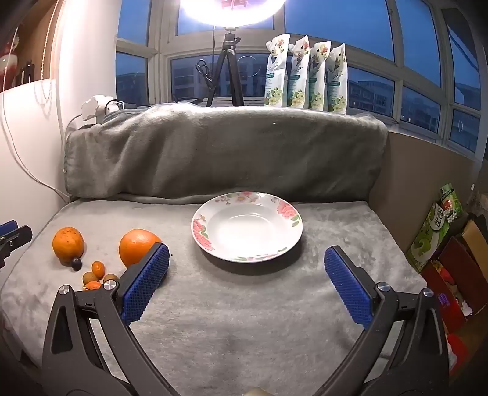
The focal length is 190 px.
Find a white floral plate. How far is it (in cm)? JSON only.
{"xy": [244, 226], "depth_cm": 32.0}
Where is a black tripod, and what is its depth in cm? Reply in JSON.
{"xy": [227, 51], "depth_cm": 34.3}
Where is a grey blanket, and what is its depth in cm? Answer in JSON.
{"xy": [180, 153], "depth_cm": 34.3}
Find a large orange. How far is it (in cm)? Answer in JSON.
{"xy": [136, 242], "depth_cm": 19.6}
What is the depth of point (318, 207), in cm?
37.2
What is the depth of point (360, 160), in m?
0.34
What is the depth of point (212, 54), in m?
0.85
